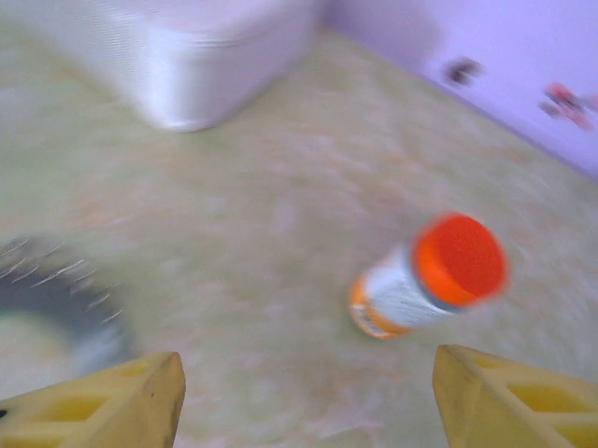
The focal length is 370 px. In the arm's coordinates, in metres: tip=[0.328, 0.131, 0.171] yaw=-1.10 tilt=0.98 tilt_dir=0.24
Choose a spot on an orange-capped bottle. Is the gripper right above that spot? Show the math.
Orange-capped bottle: at (425, 280)
Where the gripper would land: (224, 403)
Gap right in the picture ≈ 0.095 m
Gap up in the picture ≈ 0.058 m
Picture right, in the arm's axes = (cos(yaw), sin(yaw)) = (cos(-1.10), sin(-1.10)) = (0.454, -0.891)
Picture up, in the arm's axes = (-sin(yaw), cos(yaw)) = (0.891, 0.454)
Move = gap right × picture right + gap up × picture up = 0.095 × (0.454, -0.891) + 0.058 × (0.891, 0.454) = (0.095, -0.058) m
Goal = tip + move = (0.328, 0.131) + (0.095, -0.058) = (0.423, 0.073) m
Distance to move = √(0.095² + (-0.058)²) = 0.111 m
Lined up (within 0.02 m)? 0.111 ≥ 0.02, so no
